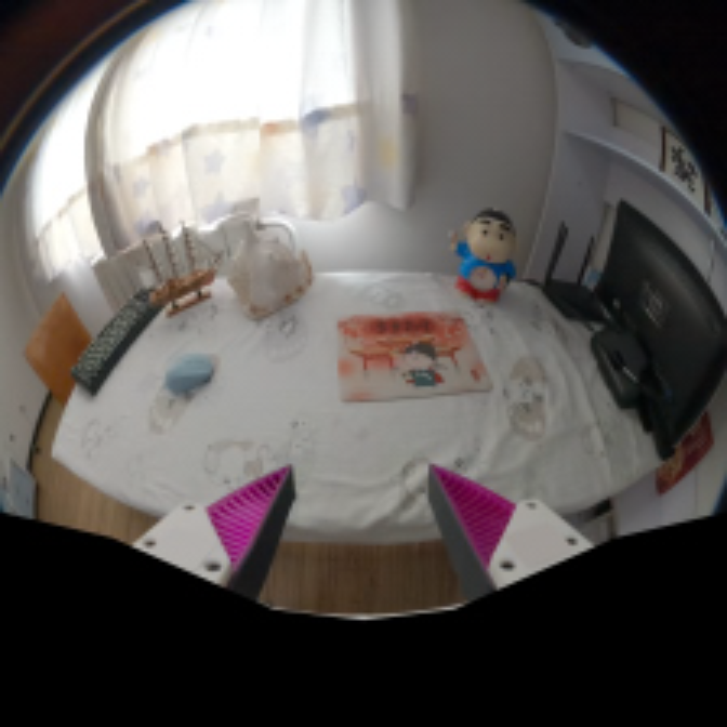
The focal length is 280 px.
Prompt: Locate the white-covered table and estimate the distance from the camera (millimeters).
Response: <326, 439>, 396 mm

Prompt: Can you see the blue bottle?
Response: No.

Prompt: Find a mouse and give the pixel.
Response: <189, 378>

